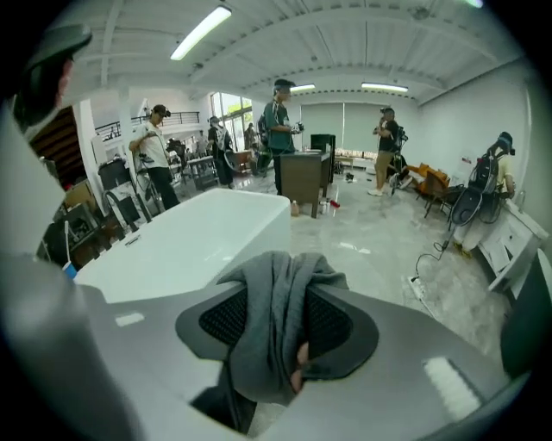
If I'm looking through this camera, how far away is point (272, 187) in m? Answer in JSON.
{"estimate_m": 2.70}
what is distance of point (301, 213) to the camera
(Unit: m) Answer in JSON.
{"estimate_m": 1.71}
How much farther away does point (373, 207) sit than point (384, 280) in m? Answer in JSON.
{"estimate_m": 0.99}
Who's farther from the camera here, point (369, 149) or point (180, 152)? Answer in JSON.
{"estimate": "point (369, 149)"}
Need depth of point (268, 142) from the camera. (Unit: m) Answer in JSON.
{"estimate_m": 1.50}
